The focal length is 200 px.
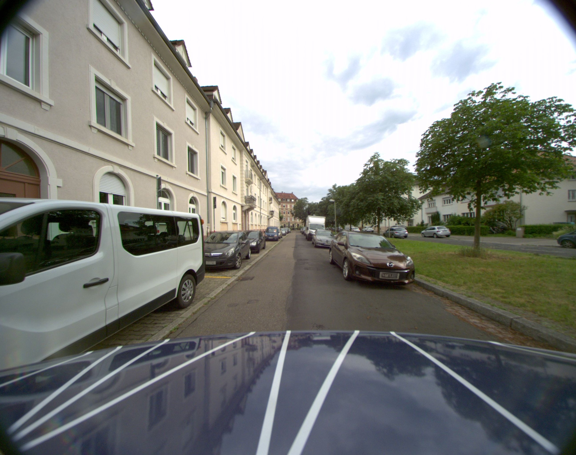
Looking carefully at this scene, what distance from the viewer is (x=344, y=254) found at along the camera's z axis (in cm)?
607

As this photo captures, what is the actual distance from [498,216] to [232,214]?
3004 centimetres

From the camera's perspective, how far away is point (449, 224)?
93.7ft

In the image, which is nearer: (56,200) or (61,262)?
(61,262)

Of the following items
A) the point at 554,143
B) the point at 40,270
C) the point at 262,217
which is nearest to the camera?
the point at 40,270

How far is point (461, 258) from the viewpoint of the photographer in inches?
293

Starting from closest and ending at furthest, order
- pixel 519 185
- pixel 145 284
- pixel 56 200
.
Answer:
pixel 145 284
pixel 56 200
pixel 519 185

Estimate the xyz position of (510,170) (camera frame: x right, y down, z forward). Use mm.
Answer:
(9041, -2425, 8258)

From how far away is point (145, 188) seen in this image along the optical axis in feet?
28.3

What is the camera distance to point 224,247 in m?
7.84

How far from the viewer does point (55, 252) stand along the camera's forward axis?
212 centimetres

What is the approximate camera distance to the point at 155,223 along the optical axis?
3318 millimetres

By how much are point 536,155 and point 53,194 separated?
16.5 meters

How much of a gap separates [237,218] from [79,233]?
62.3 feet

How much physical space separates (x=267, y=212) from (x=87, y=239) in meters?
39.7

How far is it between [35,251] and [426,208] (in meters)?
48.2

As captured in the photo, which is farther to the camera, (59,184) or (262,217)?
(262,217)

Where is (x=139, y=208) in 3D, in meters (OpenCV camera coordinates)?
(-6.12, -0.87, 8.28)

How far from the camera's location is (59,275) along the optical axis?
203 centimetres

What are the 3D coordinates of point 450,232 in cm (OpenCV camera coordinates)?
(2000, 32, 2512)

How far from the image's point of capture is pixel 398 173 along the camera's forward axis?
16596 mm

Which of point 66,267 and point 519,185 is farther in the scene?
point 519,185

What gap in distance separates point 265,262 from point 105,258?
7.89 m
